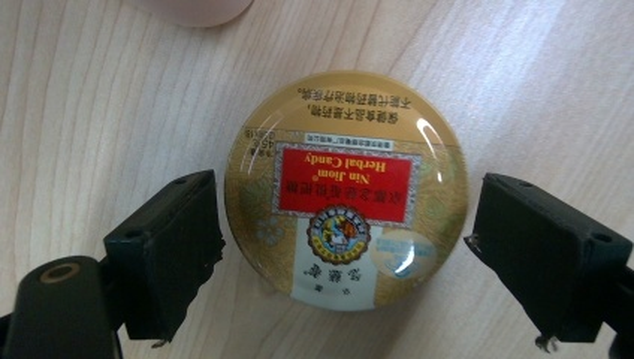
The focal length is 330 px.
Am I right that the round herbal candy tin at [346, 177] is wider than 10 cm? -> Nope.
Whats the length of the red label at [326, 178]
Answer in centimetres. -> 3.6 cm.
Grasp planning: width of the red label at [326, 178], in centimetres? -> 1.5 cm.
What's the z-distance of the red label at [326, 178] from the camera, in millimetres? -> 94 mm.
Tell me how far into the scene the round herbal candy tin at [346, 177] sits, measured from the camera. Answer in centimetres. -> 9.3 cm.
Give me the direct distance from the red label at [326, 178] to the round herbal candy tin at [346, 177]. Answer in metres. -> 0.006 m.
